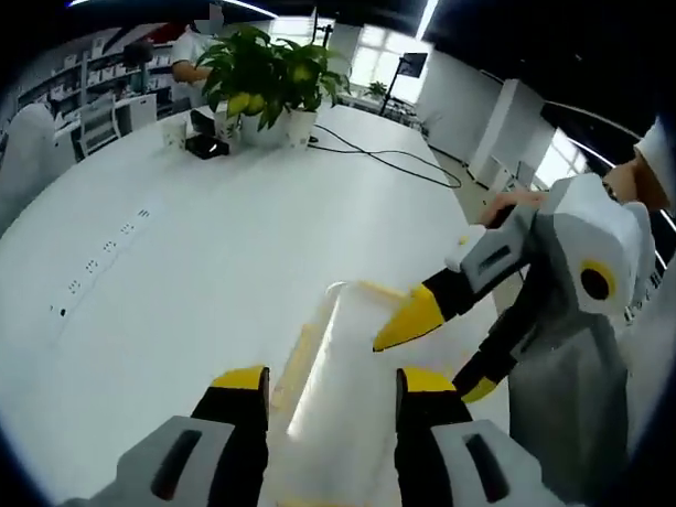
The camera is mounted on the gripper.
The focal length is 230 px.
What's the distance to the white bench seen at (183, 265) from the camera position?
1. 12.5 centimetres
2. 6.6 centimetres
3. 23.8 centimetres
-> 3.
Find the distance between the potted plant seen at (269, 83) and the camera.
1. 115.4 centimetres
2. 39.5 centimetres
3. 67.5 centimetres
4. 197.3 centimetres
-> 2.
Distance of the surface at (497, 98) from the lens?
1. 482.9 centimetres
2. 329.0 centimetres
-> 2.
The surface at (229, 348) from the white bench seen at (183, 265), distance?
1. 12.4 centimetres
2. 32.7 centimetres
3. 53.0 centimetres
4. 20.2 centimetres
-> 1.
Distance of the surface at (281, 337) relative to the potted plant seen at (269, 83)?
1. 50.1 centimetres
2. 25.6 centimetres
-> 1.
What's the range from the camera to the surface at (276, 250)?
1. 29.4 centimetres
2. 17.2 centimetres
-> 1.
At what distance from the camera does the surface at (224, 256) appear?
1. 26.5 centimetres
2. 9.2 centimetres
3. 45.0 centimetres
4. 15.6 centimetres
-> 1.
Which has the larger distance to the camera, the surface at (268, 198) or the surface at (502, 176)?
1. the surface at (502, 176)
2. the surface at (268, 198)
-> 1.
